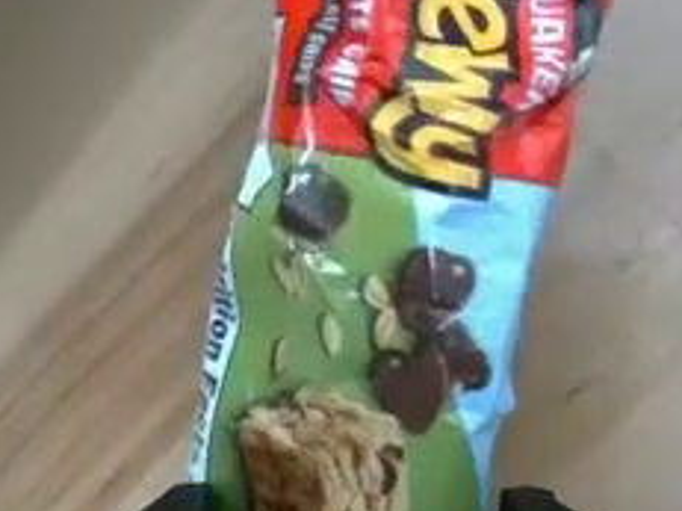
Find the real distance, not the image one, between the brown-and-green chocolate-chip bar at pixel (349, 412) and the spot at pixel (494, 509). (in millimetres) No need to be exact.
22 mm

Find the real distance, not the image one, between the spot at pixel (562, 39) and the spot at pixel (243, 128). (in millimetres) No need to be exact.
36 mm

Find the real distance, not the image one, between the spot at pixel (155, 394) and the spot at pixel (662, 7). (in millimetres) No need to be exact.
72 mm

Find the real distance, not the image one, between the spot at pixel (317, 491) and the spot at pixel (645, 146). (in millimetres) No need to be exact.
54 mm

Report the depth value at the spot at pixel (317, 491). (in millimetres) No need to be exact.
96 mm

What's the distance from my viewpoint to the spot at pixel (243, 128)? (in millimetres) No need to be exact.
110 mm

The spot at pixel (155, 394) closer than 160 mm to the lens?
yes

What's the range from the camera to the brown-and-green chocolate-chip bar at pixel (349, 412)? (in millimetres) No need to be exact.
96 mm

